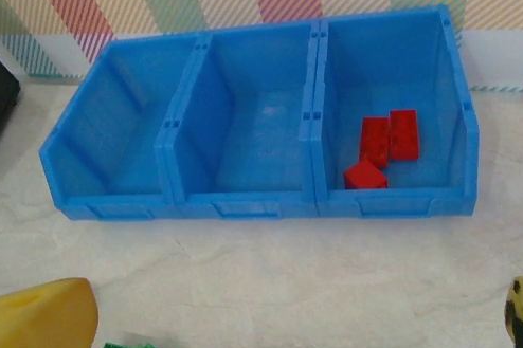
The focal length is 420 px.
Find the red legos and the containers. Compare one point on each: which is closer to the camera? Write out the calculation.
Red legos: at (389, 143), depth ≈ 48.8 cm
Containers: at (394, 203), depth ≈ 40.7 cm
Compare the depths: 40.7 < 48.8
Closer to the camera: containers
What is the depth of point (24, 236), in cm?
52.7
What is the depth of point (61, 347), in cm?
8.2
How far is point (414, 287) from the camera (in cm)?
39.8
